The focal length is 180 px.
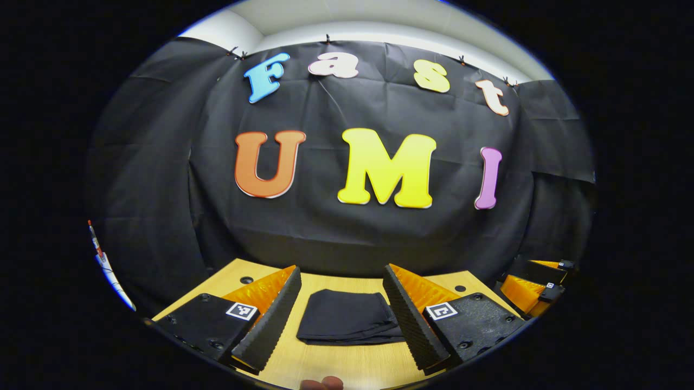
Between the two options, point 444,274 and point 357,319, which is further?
point 444,274

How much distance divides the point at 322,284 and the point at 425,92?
3.226ft

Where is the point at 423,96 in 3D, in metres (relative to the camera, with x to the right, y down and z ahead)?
(0.321, -0.484, 0.552)

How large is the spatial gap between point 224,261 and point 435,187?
105.0cm

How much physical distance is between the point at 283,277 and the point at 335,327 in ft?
1.28

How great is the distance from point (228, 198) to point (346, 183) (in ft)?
1.69

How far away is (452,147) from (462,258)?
0.55 metres

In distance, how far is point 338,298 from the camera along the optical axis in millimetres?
481

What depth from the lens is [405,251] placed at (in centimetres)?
59.6

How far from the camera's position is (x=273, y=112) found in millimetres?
599

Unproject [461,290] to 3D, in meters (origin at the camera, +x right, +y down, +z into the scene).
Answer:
(0.459, 0.415, 0.481)

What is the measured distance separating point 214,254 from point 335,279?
0.65 meters

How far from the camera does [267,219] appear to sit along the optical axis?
61.3cm

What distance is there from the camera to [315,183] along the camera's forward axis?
1.941ft

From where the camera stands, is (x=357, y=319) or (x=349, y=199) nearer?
(x=357, y=319)

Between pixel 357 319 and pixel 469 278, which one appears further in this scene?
pixel 469 278

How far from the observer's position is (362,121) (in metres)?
0.56

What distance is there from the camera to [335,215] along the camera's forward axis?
0.59m

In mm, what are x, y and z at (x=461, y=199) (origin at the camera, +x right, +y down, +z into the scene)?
(450, 6, 568)

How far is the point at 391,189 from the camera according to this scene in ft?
1.87

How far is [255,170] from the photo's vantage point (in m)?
0.61
